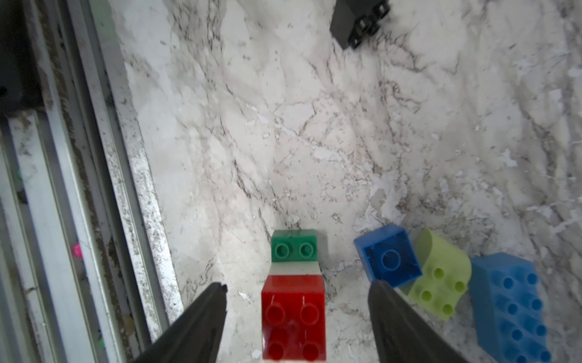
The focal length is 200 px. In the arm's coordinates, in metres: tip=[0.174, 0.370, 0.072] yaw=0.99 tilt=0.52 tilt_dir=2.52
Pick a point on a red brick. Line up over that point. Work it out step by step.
Red brick: at (293, 316)
Where the gripper would land: (293, 292)
Offset right in the picture ≈ 0.000 m
Offset up in the picture ≈ -0.011 m
Picture right, in the arm's axes = (cos(yaw), sin(yaw)) = (cos(0.99), sin(0.99)) = (0.549, 0.836)
Picture up, in the arm's axes = (-sin(yaw), cos(yaw)) = (-0.836, 0.549)
Move = offset right · picture right + offset up · picture up = 0.000 · (0.549, 0.836) + (-0.011) · (-0.836, 0.549) = (0.009, -0.006) m
Goal = tip + move = (0.174, 0.370) + (0.009, -0.006) = (0.183, 0.364) m
Length of the move = √(0.009² + (-0.006)²) = 0.011 m
Lined up already (within 0.02 m)? 0.011 < 0.02, so yes
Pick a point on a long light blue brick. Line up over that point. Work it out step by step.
Long light blue brick: at (510, 307)
Where the gripper would land: (293, 292)
Offset right in the picture ≈ 0.148 m
Offset up in the picture ≈ -0.027 m
Picture right, in the arm's axes = (cos(yaw), sin(yaw)) = (cos(0.99), sin(0.99)) = (0.549, 0.836)
Picture up, in the arm's axes = (-sin(yaw), cos(yaw)) = (-0.836, 0.549)
Move = offset right · picture right + offset up · picture up = 0.148 · (0.549, 0.836) + (-0.027) · (-0.836, 0.549) = (0.104, 0.109) m
Goal = tip + move = (0.174, 0.370) + (0.104, 0.109) = (0.278, 0.479) m
Length of the move = √(0.104² + 0.109²) = 0.151 m
Lined up already (within 0.02 m)? 0.151 ≥ 0.02, so no
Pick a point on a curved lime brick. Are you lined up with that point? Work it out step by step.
Curved lime brick: at (441, 276)
Where the gripper would land: (293, 292)
Offset right in the picture ≈ 0.101 m
Offset up in the picture ≈ -0.007 m (as if seen from straight overhead; perspective puts the point's pixel above the landing spot)
Picture right, in the arm's axes = (cos(yaw), sin(yaw)) = (cos(0.99), sin(0.99)) = (0.549, 0.836)
Picture up, in the arm's axes = (-sin(yaw), cos(yaw)) = (-0.836, 0.549)
Move = offset right · picture right + offset up · picture up = 0.101 · (0.549, 0.836) + (-0.007) · (-0.836, 0.549) = (0.061, 0.081) m
Goal = tip + move = (0.174, 0.370) + (0.061, 0.081) = (0.235, 0.451) m
Length of the move = √(0.061² + 0.081²) = 0.101 m
Lined up (within 0.02 m)? 0.101 ≥ 0.02, so no
